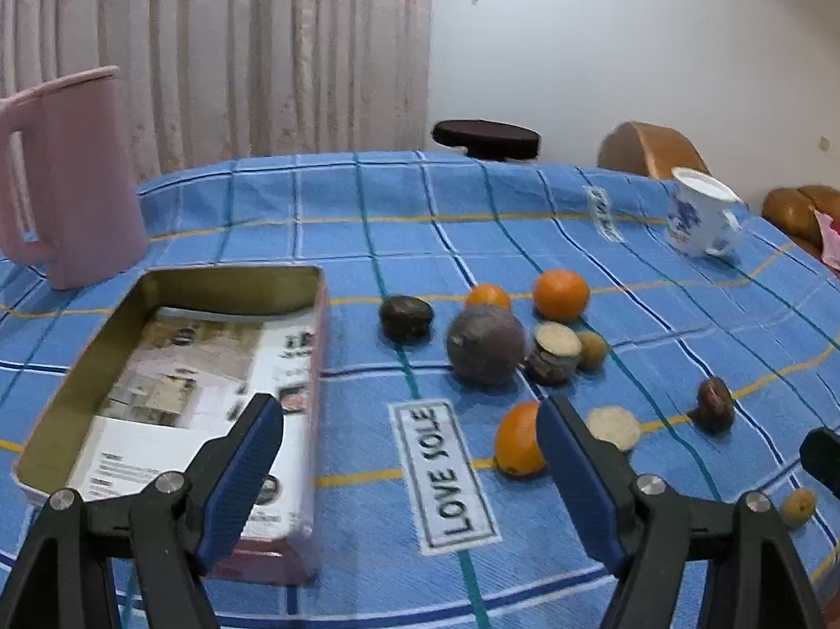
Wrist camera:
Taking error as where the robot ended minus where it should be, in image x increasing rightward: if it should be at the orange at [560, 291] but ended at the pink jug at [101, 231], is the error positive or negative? Negative.
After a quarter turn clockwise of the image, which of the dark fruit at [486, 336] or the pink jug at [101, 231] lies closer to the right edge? The pink jug.
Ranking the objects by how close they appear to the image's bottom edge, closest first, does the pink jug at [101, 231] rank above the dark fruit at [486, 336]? No.
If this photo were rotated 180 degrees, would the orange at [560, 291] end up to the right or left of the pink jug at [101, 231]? Left.
